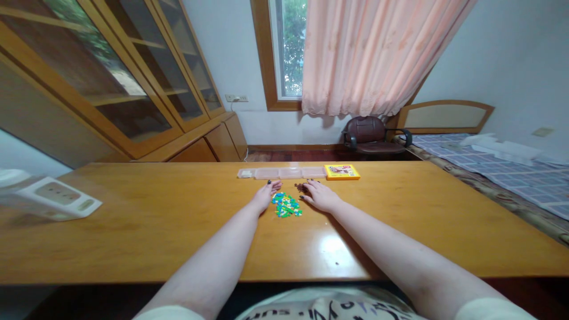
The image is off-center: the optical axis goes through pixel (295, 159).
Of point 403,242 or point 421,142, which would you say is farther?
point 421,142

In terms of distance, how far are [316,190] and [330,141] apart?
165.2cm

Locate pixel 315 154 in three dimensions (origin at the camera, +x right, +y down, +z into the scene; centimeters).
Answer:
(28.5, -10.4, 199.3)

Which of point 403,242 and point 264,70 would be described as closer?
point 403,242

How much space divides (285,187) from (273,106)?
4.751ft

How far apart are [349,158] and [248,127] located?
1.42 meters

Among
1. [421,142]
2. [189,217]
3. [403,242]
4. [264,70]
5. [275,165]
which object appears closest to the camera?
[403,242]

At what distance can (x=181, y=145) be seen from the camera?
0.84m

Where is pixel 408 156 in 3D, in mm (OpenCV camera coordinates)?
(1276, -53, 1576)

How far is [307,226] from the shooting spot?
39.1cm

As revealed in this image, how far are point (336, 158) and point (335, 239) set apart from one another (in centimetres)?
161.3

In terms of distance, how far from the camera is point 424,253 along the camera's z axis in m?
0.23

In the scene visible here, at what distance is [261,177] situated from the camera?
563mm

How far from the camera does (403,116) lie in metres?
1.58

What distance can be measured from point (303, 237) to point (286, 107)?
65.10 inches

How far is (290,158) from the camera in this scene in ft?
6.25

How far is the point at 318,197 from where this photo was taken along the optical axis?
1.373ft

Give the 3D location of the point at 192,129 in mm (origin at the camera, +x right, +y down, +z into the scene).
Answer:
(-780, -301, 1047)

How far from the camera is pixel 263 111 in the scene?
164.6cm

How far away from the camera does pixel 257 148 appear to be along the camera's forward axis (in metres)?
2.01

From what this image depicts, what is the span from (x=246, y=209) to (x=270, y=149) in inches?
66.84

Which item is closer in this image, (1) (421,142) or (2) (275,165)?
(2) (275,165)

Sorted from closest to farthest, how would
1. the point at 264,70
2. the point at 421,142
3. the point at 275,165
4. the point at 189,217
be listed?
the point at 189,217 < the point at 275,165 < the point at 264,70 < the point at 421,142
